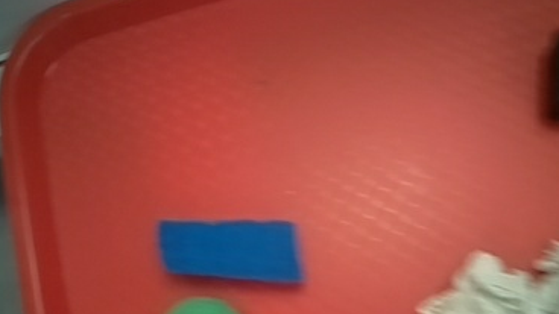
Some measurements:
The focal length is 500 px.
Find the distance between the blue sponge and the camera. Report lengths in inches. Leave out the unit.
9.8
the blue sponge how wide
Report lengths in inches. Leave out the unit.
1.1
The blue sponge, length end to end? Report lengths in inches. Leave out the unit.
2.7
